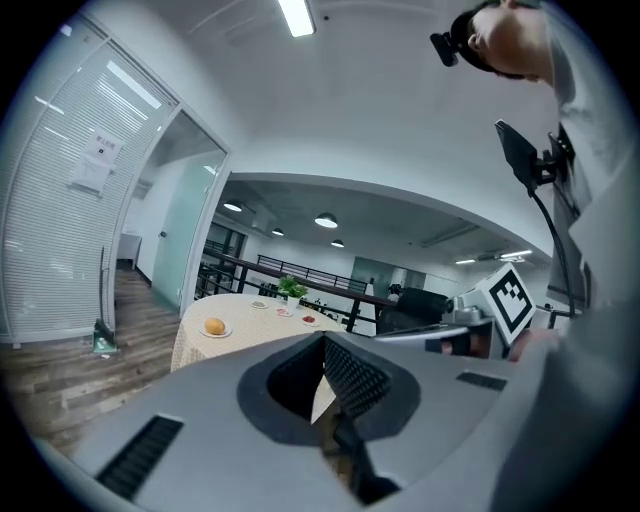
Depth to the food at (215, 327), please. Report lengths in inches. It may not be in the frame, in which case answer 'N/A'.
20.9 in
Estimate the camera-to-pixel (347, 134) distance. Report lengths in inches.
61.8 in
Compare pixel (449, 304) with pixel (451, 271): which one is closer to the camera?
pixel (449, 304)
